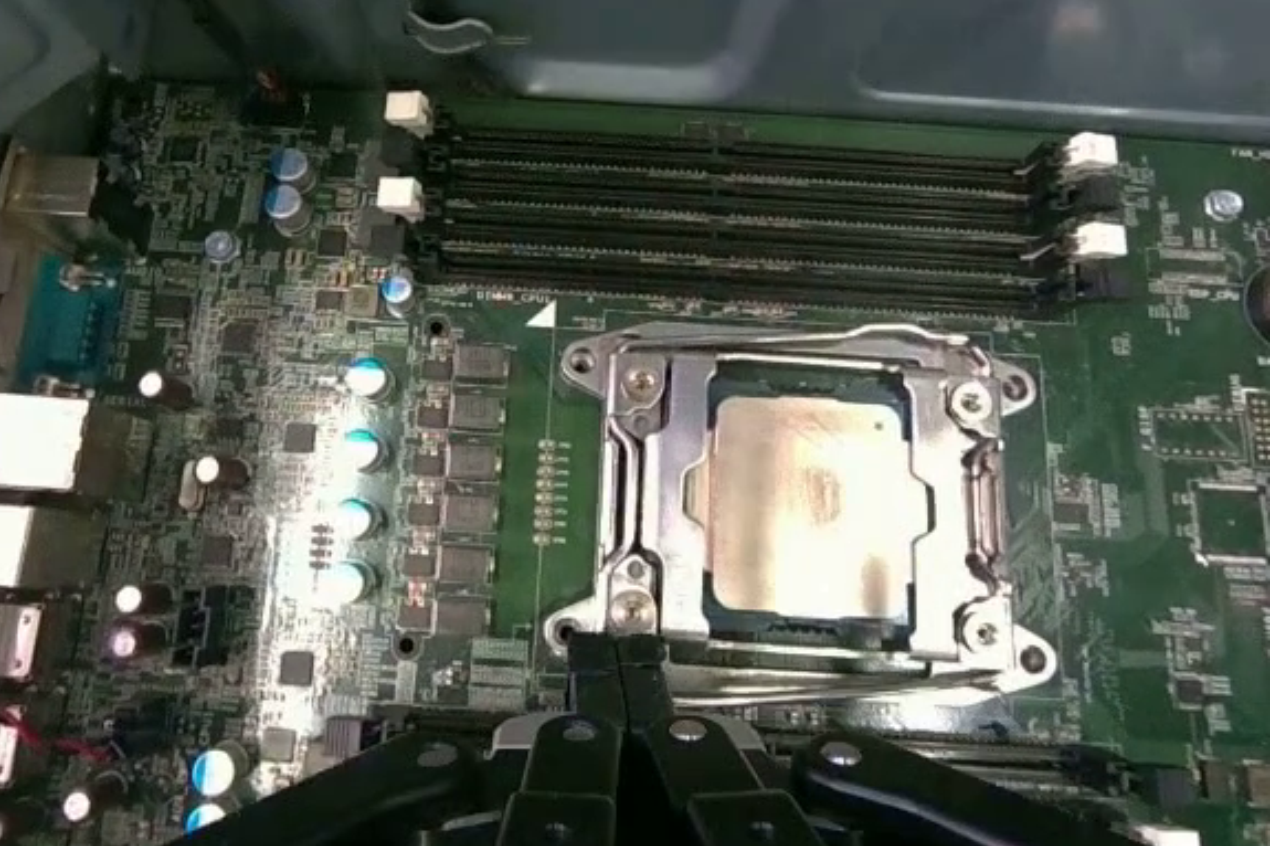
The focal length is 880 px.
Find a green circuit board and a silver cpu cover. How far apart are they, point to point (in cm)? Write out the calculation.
Green circuit board: at (1140, 453), depth ≈ 18.6 cm
Silver cpu cover: at (835, 509), depth ≈ 17.5 cm
Difference in the image plane ≈ 7.0 cm
Depth difference = 18.6 − 17.5 = 1.1 cm
Distance = √(difference in the image plane² + depth difference²) = √(7.0² + 1.1²) = 7.1 cm
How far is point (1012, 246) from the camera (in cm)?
19.3
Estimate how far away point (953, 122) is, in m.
0.204
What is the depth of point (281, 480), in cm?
18.2
